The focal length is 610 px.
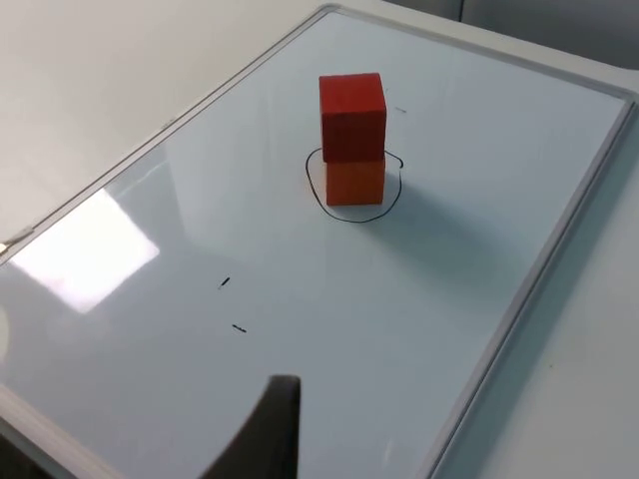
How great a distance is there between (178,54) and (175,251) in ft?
1.04

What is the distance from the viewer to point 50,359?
1.453ft

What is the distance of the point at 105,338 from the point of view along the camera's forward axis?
45.3 centimetres

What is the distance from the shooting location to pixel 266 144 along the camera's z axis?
1.957 feet

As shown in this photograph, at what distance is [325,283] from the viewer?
480mm

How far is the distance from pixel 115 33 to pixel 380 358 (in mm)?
557

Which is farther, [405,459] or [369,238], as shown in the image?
[369,238]

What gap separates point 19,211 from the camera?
55.0cm

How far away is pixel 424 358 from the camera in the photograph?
0.43m

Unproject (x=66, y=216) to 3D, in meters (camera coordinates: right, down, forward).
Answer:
(-0.223, -0.036, 0.543)

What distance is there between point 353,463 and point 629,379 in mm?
200

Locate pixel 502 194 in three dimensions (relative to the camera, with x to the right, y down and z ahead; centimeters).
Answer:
(16.2, -5.6, 53.9)

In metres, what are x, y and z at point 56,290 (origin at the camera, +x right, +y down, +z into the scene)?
(-0.207, 0.027, 0.485)

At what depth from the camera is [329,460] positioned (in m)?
0.39

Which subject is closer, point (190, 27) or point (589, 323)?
point (589, 323)

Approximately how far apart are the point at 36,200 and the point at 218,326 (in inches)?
9.17

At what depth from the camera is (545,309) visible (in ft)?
1.52

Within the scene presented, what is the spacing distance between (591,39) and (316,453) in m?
0.61

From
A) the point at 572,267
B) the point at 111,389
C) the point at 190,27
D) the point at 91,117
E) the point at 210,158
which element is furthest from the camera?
the point at 190,27

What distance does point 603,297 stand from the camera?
470 millimetres

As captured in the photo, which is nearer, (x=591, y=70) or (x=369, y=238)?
(x=369, y=238)

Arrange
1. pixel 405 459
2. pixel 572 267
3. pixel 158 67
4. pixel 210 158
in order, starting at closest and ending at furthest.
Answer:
pixel 405 459, pixel 572 267, pixel 210 158, pixel 158 67

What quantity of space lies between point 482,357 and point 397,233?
0.430 feet
